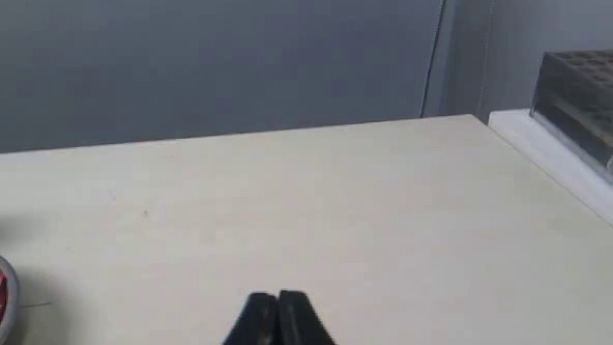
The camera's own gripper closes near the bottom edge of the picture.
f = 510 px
Query: how far to the steel bowl near (7, 312) from the fingertips
Result: Approx. 0.309 m.
